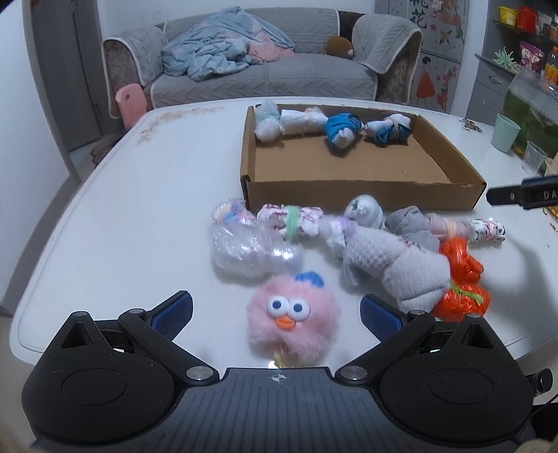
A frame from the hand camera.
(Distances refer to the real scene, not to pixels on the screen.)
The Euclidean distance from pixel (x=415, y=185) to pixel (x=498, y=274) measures 16 cm.
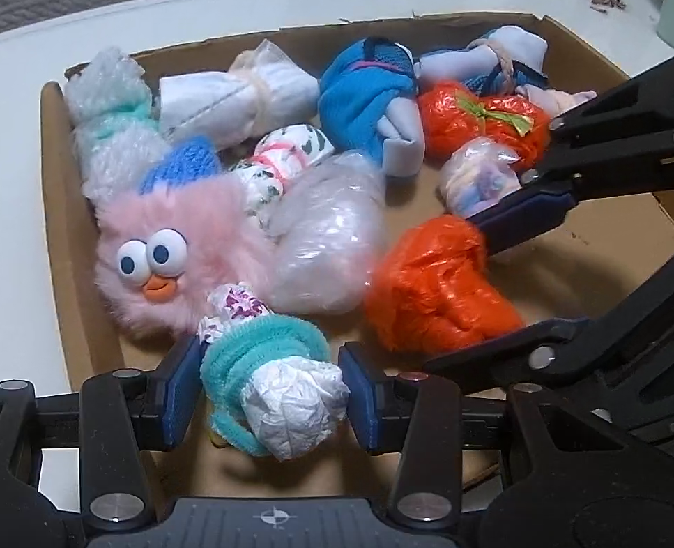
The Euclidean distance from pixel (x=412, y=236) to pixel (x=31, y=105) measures 25 cm.
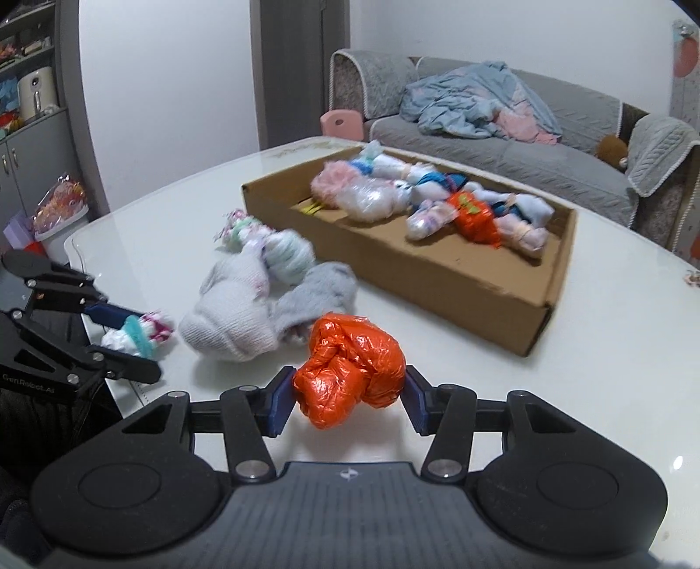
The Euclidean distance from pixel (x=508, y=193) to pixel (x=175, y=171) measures 139 cm.
